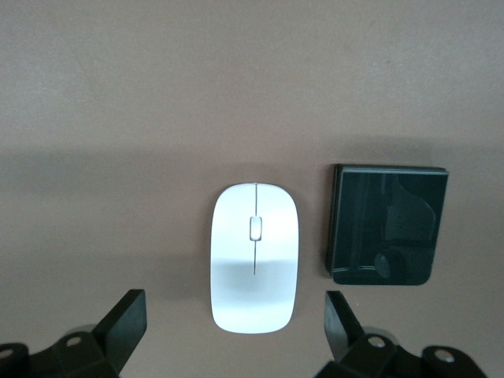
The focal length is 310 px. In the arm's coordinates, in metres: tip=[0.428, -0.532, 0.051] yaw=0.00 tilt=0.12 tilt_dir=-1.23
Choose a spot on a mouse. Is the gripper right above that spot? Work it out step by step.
Mouse: at (254, 257)
Spot straight below the gripper: (236, 277)
Gap right in the image ~ 0.012 m
Gap up in the image ~ 0.014 m
Image right, in the arm's axes = (cos(yaw), sin(yaw)) = (cos(0.00), sin(0.00)) = (1.000, 0.000)
Image up, in the arm's axes = (-sin(yaw), cos(yaw)) = (0.000, 1.000)
Move = gap right * image right + gap up * image up = 0.012 * (1.000, 0.000) + 0.014 * (0.000, 1.000) = (0.012, 0.014) m
New position = tip + move = (0.428, -0.532) + (0.012, 0.014) = (0.440, -0.518) m
Length of the move = sqrt(0.012**2 + 0.014**2) = 0.018 m
Lined up (within 0.02 m)? 0.018 < 0.02, so yes
